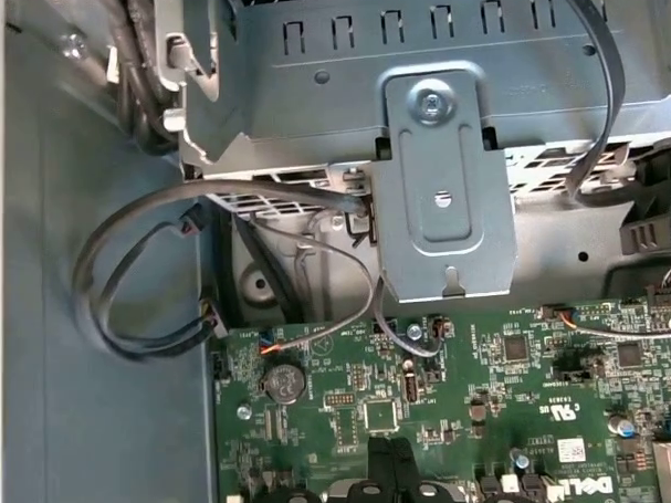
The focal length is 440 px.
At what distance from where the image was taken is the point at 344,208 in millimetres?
162

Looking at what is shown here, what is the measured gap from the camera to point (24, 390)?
11.3 cm

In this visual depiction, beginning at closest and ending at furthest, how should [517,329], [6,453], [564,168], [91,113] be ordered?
[6,453] < [91,113] < [564,168] < [517,329]

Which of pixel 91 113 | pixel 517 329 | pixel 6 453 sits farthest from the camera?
pixel 517 329

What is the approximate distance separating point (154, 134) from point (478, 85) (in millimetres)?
127

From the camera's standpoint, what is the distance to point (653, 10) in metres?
0.156

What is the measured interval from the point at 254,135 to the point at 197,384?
13.2 cm

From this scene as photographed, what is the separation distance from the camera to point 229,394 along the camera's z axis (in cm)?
23.7

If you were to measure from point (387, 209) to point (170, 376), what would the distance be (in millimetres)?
123

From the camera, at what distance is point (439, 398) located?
22.8 cm

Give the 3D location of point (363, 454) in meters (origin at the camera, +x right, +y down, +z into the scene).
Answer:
(0.015, 0.107, 0.228)

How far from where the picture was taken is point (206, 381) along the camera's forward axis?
23.2cm

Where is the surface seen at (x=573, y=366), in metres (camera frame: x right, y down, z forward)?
(0.124, 0.060, 0.224)

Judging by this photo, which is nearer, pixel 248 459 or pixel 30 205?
pixel 30 205

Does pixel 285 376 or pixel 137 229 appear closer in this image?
pixel 137 229

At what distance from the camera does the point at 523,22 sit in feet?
0.525

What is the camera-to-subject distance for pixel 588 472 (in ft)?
0.718

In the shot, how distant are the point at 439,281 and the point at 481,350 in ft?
0.313

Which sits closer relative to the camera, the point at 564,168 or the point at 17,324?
the point at 17,324

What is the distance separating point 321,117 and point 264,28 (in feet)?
0.140

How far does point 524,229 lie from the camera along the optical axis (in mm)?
248

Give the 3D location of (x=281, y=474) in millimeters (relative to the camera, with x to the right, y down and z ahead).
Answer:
(-29, 119, 230)

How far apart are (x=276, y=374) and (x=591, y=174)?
18.9 cm
